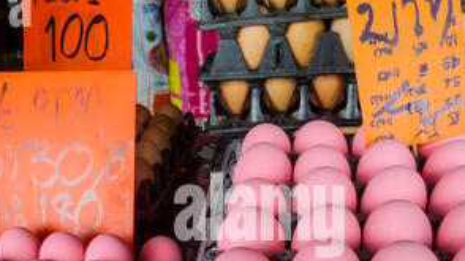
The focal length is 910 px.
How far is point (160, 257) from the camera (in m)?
0.751
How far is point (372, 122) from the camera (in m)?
0.746
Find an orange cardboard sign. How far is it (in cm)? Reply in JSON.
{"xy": [29, 154], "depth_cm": 74.0}
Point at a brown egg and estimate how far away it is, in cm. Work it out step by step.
Location: (304, 40)
Edges: (298, 64), (310, 21)
Size in pixels = √((310 - 298)² + (64 - 21)²) = 45 px
Actual size ≈ 3.9 cm
Distance from the camera = focal length · actual size / size in pixels = 910 · 3.9 / 45 = 78.9 cm
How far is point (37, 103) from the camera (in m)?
0.735
